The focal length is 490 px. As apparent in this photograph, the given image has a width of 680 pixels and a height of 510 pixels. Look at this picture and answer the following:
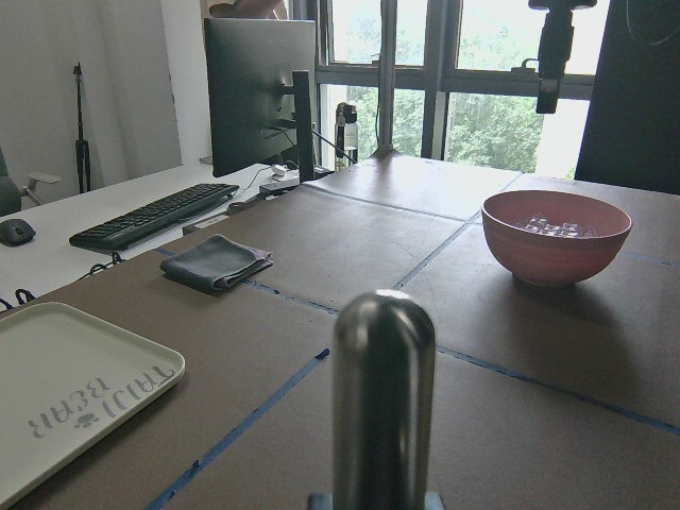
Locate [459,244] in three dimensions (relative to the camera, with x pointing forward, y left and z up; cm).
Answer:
(82.4, -19.8, 2.2)

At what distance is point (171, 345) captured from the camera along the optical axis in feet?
1.863

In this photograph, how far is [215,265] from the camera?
0.730 m

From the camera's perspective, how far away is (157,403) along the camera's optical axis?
0.482m

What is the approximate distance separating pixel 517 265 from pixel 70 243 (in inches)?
37.00

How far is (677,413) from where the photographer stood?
46.4 cm

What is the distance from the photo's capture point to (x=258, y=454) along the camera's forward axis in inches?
16.70

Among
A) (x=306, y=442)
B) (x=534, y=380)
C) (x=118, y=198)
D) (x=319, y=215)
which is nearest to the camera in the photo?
(x=306, y=442)

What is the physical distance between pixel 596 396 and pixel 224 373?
37.7cm

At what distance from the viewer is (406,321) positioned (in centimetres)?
10.0

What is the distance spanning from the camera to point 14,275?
37.70 inches

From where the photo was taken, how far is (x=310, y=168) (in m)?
1.300

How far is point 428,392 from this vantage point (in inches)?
4.07

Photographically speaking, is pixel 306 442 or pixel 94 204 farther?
pixel 94 204

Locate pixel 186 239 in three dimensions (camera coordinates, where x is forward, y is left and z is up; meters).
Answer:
(0.854, 0.266, 0.032)

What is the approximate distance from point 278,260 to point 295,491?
16.78 inches

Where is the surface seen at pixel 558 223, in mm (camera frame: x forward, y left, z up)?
(776, -342, 54)

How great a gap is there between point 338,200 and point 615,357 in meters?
0.626

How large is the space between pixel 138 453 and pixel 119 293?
0.309 m

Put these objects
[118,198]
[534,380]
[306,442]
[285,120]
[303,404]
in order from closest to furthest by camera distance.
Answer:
[306,442] → [303,404] → [534,380] → [285,120] → [118,198]

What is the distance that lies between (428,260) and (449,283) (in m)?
0.076

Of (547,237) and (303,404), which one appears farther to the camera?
(547,237)
